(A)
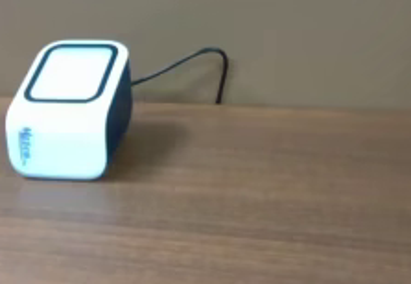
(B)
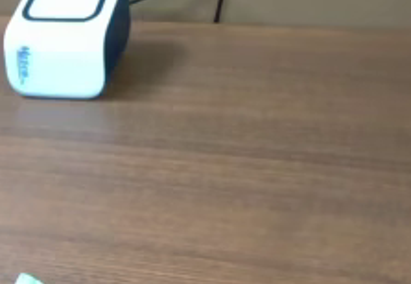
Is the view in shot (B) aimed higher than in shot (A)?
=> no
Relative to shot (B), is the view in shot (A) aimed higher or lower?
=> higher
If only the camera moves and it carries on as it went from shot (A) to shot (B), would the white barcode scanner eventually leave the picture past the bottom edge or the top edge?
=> the top edge
